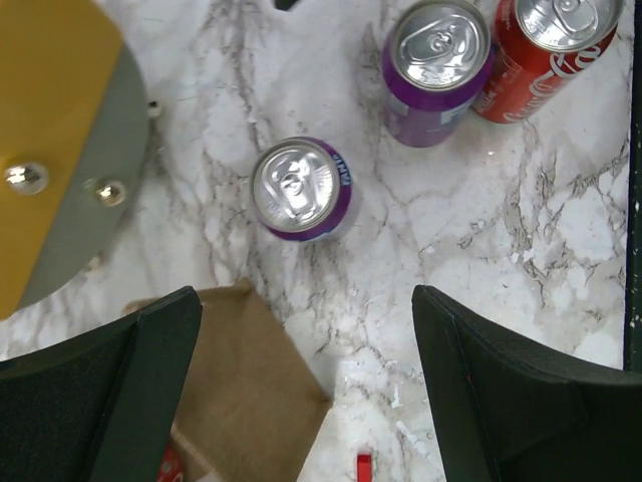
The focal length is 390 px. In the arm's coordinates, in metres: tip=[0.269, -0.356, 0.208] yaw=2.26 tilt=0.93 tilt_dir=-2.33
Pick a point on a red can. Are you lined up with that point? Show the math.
Red can: pixel (542, 50)
Going straight down, the gripper lands at: (352, 277)
Gap right in the image ≈ 0.115 m
Gap up in the image ≈ 0.125 m
Image right, in the arm's axes = (cos(yaw), sin(yaw)) = (cos(2.26), sin(2.26)) = (-0.636, 0.772)
Image up, in the arm's axes = (-sin(yaw), cos(yaw)) = (-0.772, -0.636)
Move = gap right × image right + gap up × image up = 0.115 × (-0.636, 0.772) + 0.125 × (-0.772, -0.636) = (-0.170, 0.009) m
New position = tip + move = (0.269, -0.356) + (-0.170, 0.009) = (0.099, -0.347) m
Length of the move = √((-0.170)² + 0.009²) = 0.170 m
Lined up (within 0.02 m)? 0.170 ≥ 0.02, so no
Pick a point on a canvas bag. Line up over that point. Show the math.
Canvas bag: pixel (246, 392)
Going straight down, the gripper lands at: (352, 277)
Gap right in the image ≈ -0.061 m
Gap up in the image ≈ -0.070 m
Image right, in the arm's axes = (cos(yaw), sin(yaw)) = (cos(2.26), sin(2.26)) = (-0.636, 0.772)
Image up, in the arm's axes = (-sin(yaw), cos(yaw)) = (-0.772, -0.636)
Move = gap right × image right + gap up × image up = -0.061 × (-0.636, 0.772) + (-0.070) × (-0.772, -0.636) = (0.093, -0.003) m
New position = tip + move = (0.269, -0.356) + (0.093, -0.003) = (0.362, -0.359) m
Length of the move = √(0.093² + (-0.003)²) = 0.093 m
Lined up already (within 0.02 m)? 0.093 ≥ 0.02, so no
